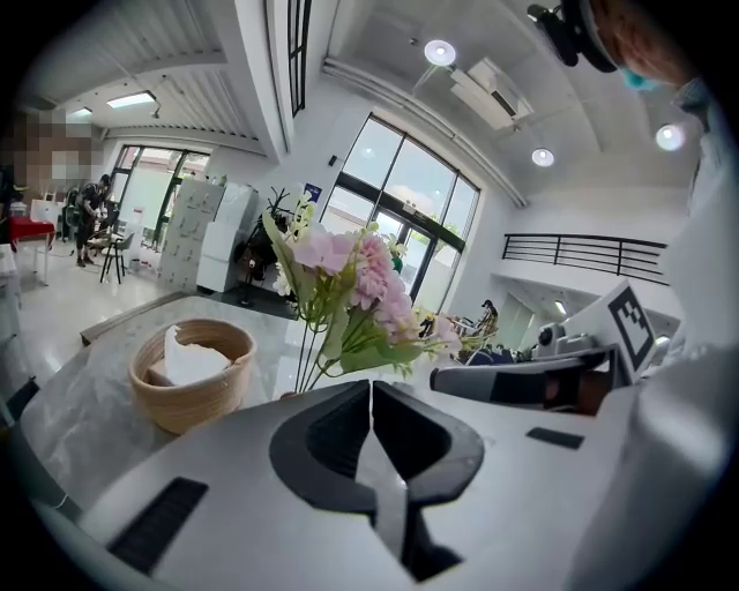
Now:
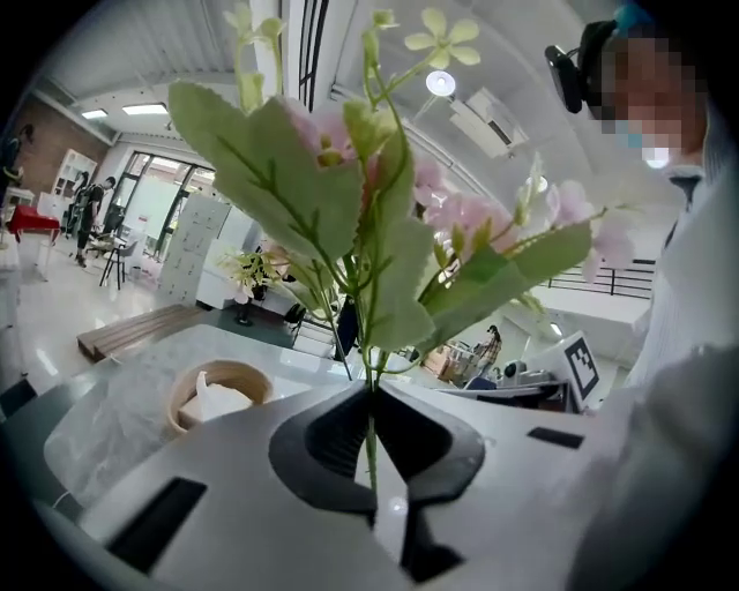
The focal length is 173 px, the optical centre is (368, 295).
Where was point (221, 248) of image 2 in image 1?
[218, 231]
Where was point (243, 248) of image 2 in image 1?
[240, 228]
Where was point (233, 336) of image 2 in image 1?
[225, 306]
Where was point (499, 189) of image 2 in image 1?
[504, 163]
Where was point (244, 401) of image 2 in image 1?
[221, 361]
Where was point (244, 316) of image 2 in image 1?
[245, 298]
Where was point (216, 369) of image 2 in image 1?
[194, 329]
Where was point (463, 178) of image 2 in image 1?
[466, 150]
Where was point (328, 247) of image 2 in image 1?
moved
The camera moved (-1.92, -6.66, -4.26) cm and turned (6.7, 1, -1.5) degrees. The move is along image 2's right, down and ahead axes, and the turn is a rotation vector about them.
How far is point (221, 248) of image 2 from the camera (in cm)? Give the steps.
Match in image 1: (218, 231)
Lens distortion: too large to triangulate
Depth ≈ 216.7 cm
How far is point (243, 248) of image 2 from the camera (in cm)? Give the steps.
Match in image 1: (240, 228)
Lens distortion: too large to triangulate
Depth ≈ 233.0 cm
